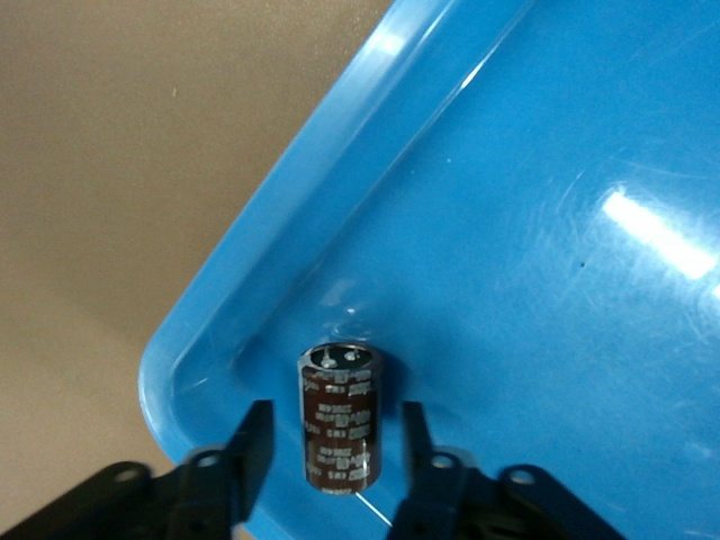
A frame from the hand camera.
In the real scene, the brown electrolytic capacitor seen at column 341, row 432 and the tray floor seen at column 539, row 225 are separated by 3.7 inches, point to point.
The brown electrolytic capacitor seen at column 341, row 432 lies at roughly 5.6 inches from the camera.
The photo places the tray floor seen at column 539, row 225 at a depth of 5.5 inches.
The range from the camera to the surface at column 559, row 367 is 5.9 inches.
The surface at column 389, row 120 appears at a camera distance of 5.0 inches.
